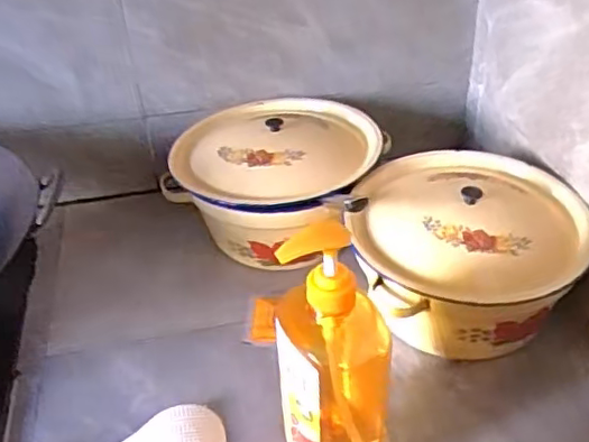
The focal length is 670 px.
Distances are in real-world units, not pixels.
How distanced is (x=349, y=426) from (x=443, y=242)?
196mm

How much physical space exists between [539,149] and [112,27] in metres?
0.504

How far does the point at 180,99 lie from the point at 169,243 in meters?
0.181

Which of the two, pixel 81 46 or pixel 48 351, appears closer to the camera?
pixel 48 351

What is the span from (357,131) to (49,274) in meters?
0.405

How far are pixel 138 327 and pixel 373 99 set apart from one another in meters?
0.424

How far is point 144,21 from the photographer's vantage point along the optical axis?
769 mm

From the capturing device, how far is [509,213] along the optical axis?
2.156 feet

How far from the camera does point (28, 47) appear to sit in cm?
77.6

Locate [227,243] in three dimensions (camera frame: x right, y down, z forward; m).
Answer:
(-0.078, 0.027, 0.782)

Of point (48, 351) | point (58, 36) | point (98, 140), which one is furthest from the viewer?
point (98, 140)

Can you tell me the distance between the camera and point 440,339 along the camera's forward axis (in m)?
0.661

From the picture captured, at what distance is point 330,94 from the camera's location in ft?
2.882

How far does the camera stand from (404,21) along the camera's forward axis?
0.836 m

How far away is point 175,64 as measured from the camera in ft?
2.659

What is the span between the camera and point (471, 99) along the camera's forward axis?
0.907m

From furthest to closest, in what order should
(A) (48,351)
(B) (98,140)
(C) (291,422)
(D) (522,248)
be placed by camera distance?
(B) (98,140), (A) (48,351), (D) (522,248), (C) (291,422)

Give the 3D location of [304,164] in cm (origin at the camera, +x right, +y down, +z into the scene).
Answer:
(1.1, -6.3, 74.2)

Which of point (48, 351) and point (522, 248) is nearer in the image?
point (522, 248)

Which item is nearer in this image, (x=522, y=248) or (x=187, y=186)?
(x=522, y=248)

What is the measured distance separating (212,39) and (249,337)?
1.161ft

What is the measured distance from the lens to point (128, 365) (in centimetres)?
68.6

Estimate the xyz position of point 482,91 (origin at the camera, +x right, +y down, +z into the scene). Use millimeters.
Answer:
(250, -172, 876)
